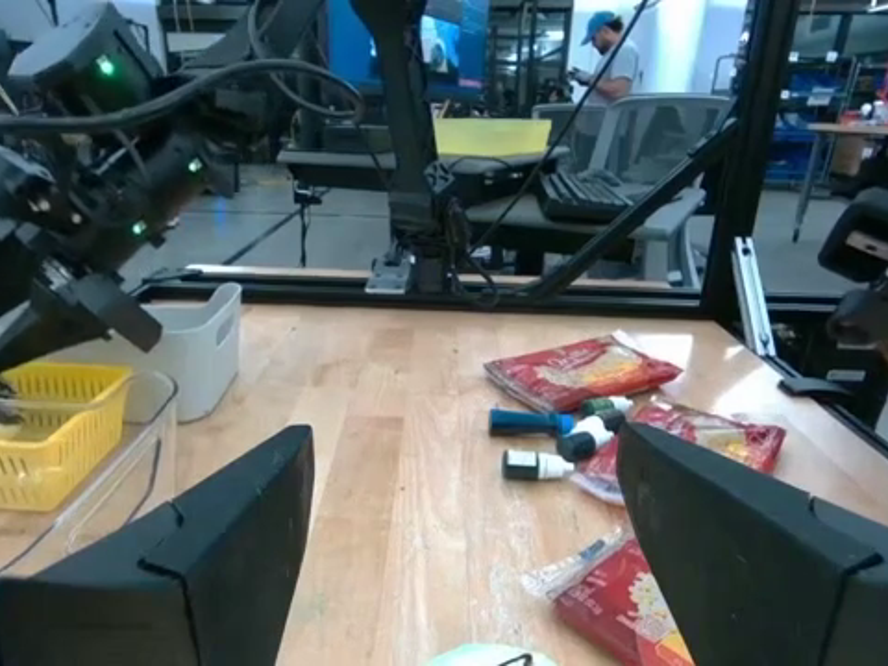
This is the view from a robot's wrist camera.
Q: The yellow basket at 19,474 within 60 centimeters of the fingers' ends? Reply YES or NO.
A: YES
